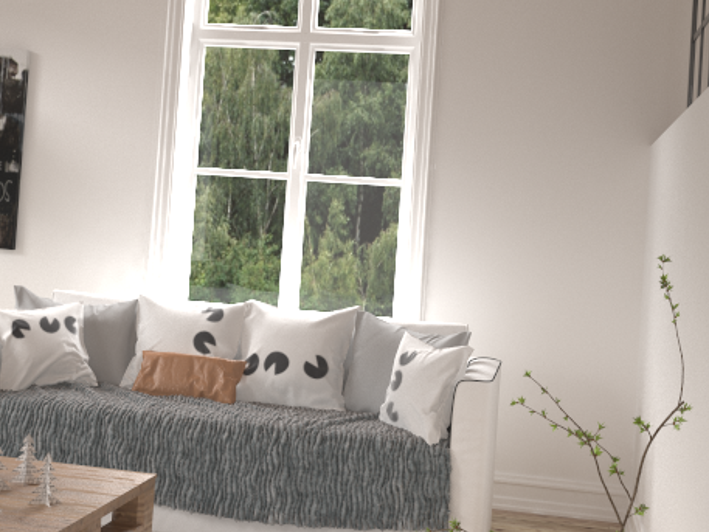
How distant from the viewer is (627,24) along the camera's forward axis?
18.8 ft

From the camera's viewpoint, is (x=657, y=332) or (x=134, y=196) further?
(x=134, y=196)

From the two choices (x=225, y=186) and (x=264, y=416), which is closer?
(x=264, y=416)

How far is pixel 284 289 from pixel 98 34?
1416 millimetres

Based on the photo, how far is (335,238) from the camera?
6135 millimetres

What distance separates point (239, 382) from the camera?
5.19m

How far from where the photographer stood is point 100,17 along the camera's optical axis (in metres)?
6.06

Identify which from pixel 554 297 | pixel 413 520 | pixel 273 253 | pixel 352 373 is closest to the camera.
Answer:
pixel 413 520

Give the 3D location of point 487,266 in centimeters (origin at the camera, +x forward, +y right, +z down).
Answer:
(584, 55, 0)

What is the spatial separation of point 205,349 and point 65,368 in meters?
0.53

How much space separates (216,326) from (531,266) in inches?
54.4

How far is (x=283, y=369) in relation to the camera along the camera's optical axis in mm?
5155

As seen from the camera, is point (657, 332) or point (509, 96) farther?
point (509, 96)

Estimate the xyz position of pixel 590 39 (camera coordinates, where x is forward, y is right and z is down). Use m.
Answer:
(5.76, 0.97, -0.94)

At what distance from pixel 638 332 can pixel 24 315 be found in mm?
2474

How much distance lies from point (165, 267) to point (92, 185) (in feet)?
1.63

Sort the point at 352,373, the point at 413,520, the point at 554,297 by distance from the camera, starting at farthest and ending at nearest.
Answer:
the point at 554,297 > the point at 352,373 > the point at 413,520

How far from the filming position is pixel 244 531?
4.82 m

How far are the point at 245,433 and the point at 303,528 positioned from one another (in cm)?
38

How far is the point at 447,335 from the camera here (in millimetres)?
5069

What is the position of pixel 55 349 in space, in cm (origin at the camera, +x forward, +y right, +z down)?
(513, -113, 32)

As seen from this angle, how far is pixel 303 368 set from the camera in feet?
16.9

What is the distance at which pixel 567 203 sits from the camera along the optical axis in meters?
5.79
